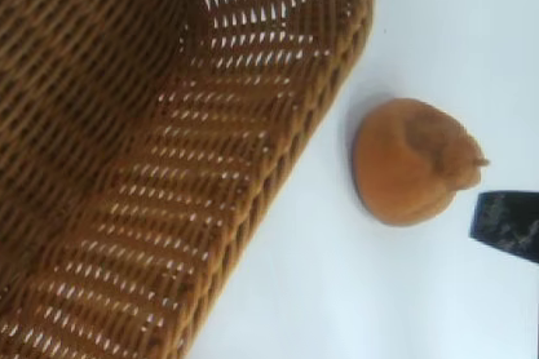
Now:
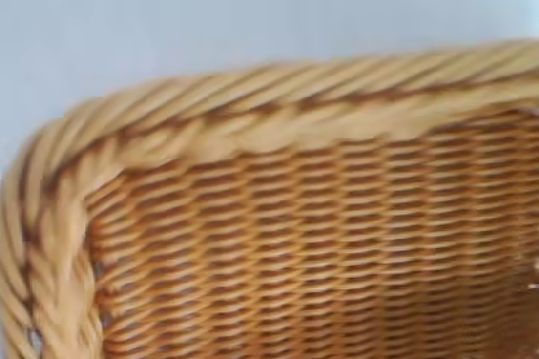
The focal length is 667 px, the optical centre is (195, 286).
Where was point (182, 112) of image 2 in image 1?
out of view
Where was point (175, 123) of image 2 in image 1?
out of view
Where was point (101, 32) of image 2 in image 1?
out of view
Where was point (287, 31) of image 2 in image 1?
out of view
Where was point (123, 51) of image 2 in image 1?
out of view
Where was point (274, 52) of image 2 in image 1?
out of view
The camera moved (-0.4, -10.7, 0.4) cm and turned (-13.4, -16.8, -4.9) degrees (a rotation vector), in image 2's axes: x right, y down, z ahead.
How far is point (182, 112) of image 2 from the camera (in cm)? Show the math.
Same point in image 1: out of view, so can't triangulate
Depth by eye ≈ 15.1 cm
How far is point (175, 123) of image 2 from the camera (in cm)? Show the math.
Same point in image 1: out of view, so can't triangulate
Depth by eye ≈ 15.1 cm
